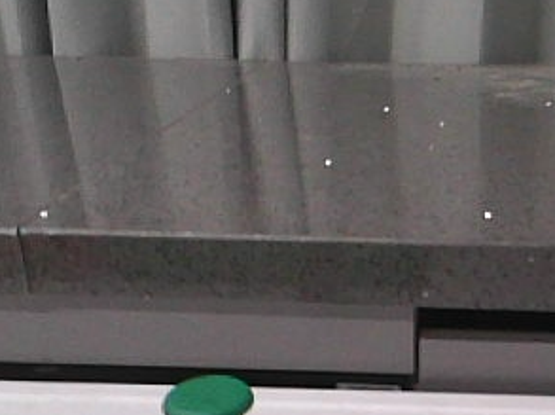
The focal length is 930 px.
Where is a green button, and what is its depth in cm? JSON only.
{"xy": [213, 400], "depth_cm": 39.3}
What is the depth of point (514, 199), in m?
0.58
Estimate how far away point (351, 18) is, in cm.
100.9
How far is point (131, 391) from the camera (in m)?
0.56
